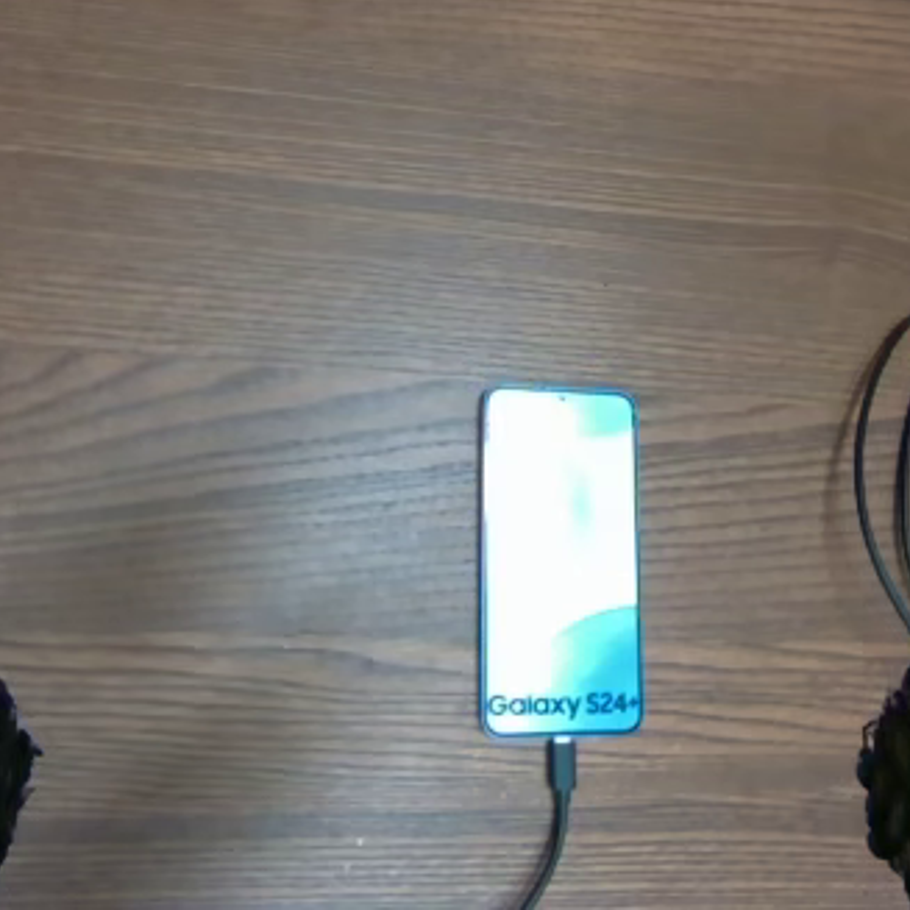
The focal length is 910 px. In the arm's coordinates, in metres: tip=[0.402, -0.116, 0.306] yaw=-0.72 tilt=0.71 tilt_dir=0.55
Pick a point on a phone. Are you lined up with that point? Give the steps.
Phone: at (557, 432)
Going straight down, the gripper lands at: (286, 634)
Gap right in the image: about 0.121 m
Gap up in the image: about 0.093 m
Image right, in the arm's axes = (cos(yaw), sin(yaw)) = (cos(-0.72), sin(-0.72)) = (0.752, -0.659)
Image up, in the arm's axes = (-sin(yaw), cos(yaw)) = (0.659, 0.752)
Move = gap right * image right + gap up * image up = 0.121 * (0.752, -0.659) + 0.093 * (0.659, 0.752) = (0.152, -0.010) m
Target = tip + move = (0.402, -0.116) + (0.152, -0.010) = (0.554, -0.126) m
Distance to move = sqrt(0.152^2 + (-0.010)^2) = 0.152 m
Lined up (within 0.02 m)? 0.152 >= 0.02, so no
